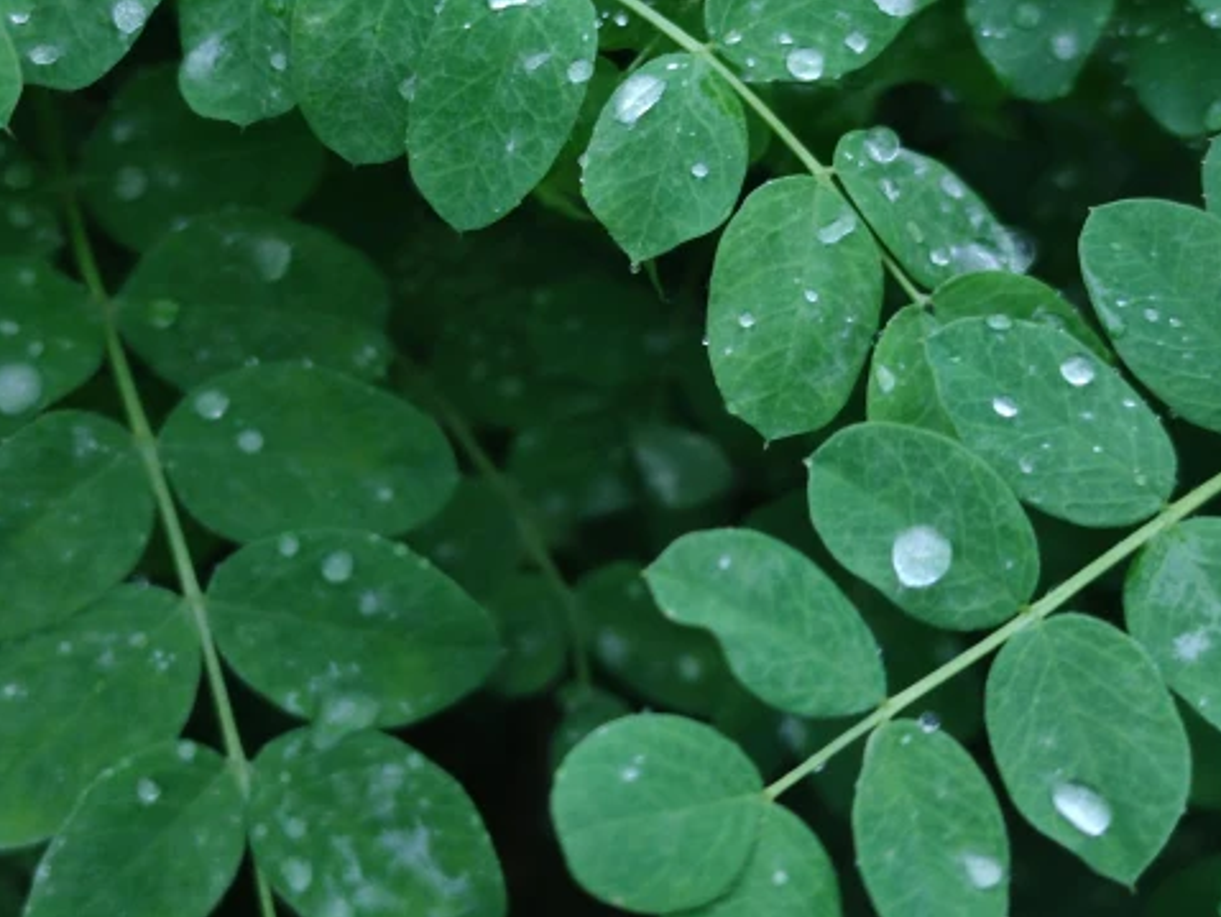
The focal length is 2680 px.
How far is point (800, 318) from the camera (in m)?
0.20
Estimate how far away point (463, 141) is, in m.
0.21
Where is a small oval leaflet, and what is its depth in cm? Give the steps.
Pixel: (348, 629)
Edges: (210, 593), (494, 665)
Span in the image = √((494 - 210)² + (665 - 593)²) = 293 px
Actual span ≈ 2.5 cm
Distance from the camera = focal length × actual span / span in the image = 2680 × 2.5 / 293 = 22.9 cm
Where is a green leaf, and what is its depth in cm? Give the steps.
Pixel: (305, 453)
Edges: (162, 443), (453, 466)
Span in the image = √((453 - 162)² + (466 - 443)²) = 292 px
Actual span ≈ 2.5 cm
Distance from the camera = focal length × actual span / span in the image = 2680 × 2.5 / 292 = 22.9 cm
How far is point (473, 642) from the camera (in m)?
0.23
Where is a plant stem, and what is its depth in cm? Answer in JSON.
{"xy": [167, 512], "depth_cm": 23.1}
